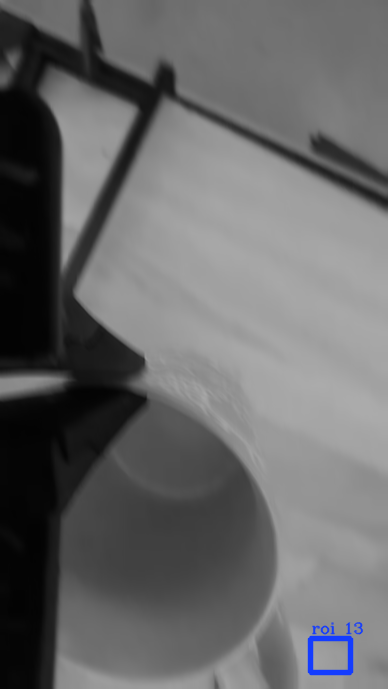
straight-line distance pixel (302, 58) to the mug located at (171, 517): 52.2 inches
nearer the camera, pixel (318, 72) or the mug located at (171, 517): The mug located at (171, 517)
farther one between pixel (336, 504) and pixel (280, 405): Pixel (336, 504)
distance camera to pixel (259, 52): 40.3 inches
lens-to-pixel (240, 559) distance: 5.0 inches
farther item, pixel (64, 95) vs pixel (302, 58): Pixel (302, 58)
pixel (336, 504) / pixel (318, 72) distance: 47.1 inches
